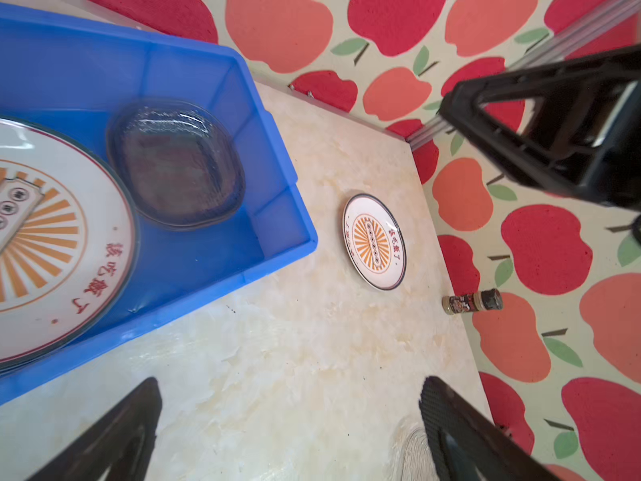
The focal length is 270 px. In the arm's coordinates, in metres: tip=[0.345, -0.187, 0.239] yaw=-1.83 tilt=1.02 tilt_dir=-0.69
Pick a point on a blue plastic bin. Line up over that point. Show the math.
Blue plastic bin: pixel (51, 69)
Going straight down, the gripper lands at: (158, 375)
Gap right in the picture ~ -0.141 m
Gap up in the picture ~ 0.232 m
Picture right, in the arm's axes = (cos(yaw), sin(yaw)) = (cos(-1.83), sin(-1.83)) = (-0.256, -0.967)
Picture up, in the arm's axes = (-sin(yaw), cos(yaw)) = (0.967, -0.256)
Move = gap right * picture right + gap up * picture up = -0.141 * (-0.256, -0.967) + 0.232 * (0.967, -0.256) = (0.260, 0.077) m
New position = tip + move = (0.345, -0.187) + (0.260, 0.077) = (0.605, -0.110) m
Length of the move = sqrt(0.260**2 + 0.077**2) = 0.271 m
Lined up before the move (within 0.02 m)? 0.271 >= 0.02, so no
